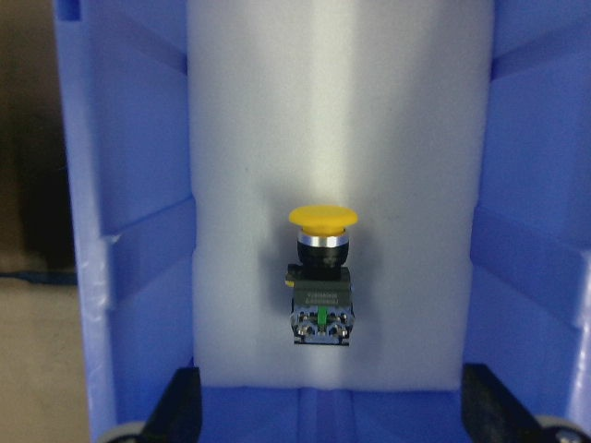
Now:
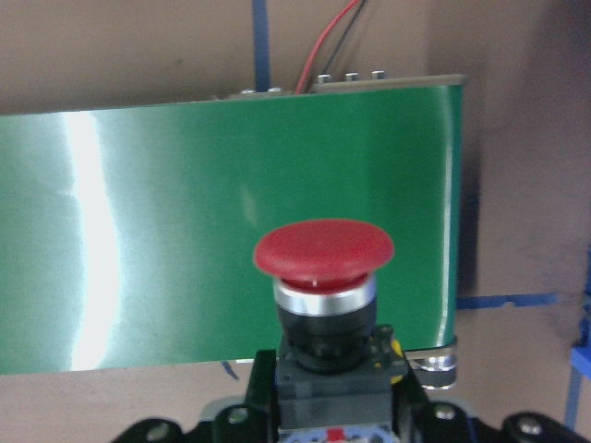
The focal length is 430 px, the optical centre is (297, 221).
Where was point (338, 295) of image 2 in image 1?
moved
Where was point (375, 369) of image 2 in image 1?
moved
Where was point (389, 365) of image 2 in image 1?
on the gripper
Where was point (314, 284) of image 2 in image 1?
moved
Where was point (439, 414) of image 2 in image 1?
on the gripper
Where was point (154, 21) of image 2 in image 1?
out of view
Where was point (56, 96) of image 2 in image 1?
out of view
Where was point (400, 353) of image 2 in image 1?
on the gripper
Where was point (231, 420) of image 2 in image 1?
on the gripper
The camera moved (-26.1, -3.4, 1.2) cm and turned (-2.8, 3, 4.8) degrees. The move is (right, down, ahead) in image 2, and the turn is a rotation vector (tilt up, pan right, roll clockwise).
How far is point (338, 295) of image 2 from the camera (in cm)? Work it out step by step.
Match in image 1: it moved, so can't triangulate
Depth by eye ≈ 13.5 cm
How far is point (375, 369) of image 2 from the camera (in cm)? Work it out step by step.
Match in image 1: it moved, so can't triangulate
Depth by eye ≈ 13.8 cm
